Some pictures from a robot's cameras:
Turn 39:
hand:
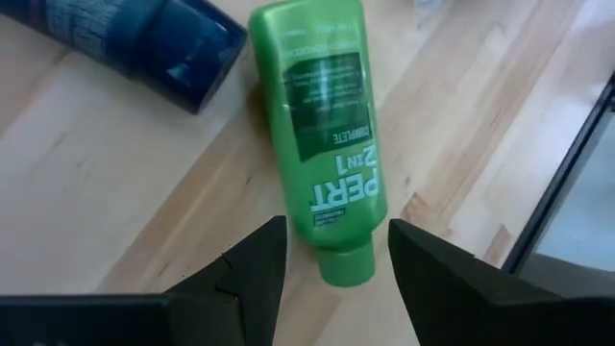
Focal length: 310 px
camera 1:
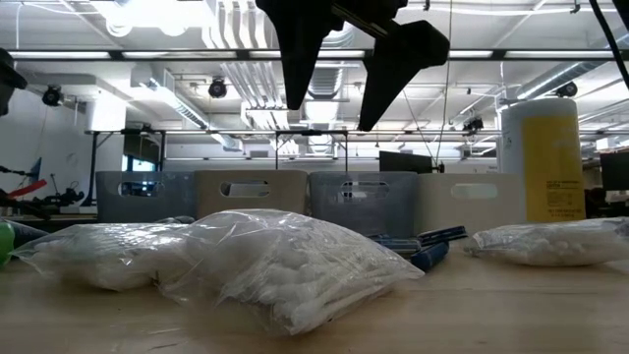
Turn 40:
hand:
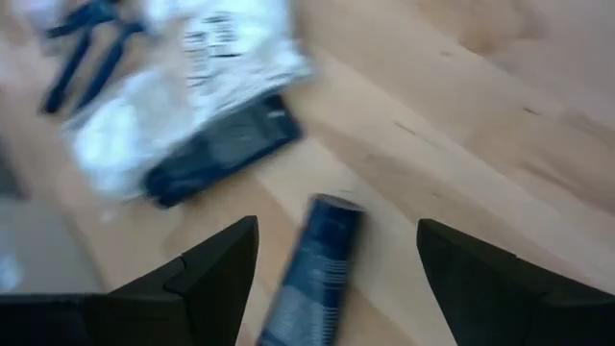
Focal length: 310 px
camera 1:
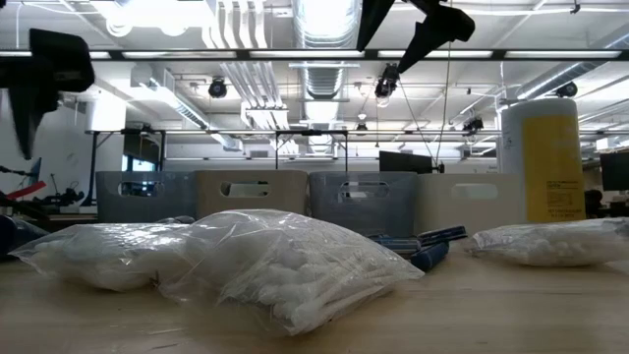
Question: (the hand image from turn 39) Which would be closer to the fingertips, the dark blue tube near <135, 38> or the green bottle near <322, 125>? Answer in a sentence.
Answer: Relative to the fingertips, the closer of the dark blue tube near <135, 38> and the green bottle near <322, 125> is the green bottle.

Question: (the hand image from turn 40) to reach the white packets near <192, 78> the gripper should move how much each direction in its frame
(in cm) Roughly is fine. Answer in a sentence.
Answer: The TCP reaches the white packets near <192, 78> after a tool-frame translation of 9 centimetres to the left, 5 centimetres up and 12 centimetres forward.

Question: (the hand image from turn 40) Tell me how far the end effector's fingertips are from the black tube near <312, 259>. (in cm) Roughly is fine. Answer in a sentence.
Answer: The black tube near <312, 259> sits 5 centimetres from the gripper's fingertips.

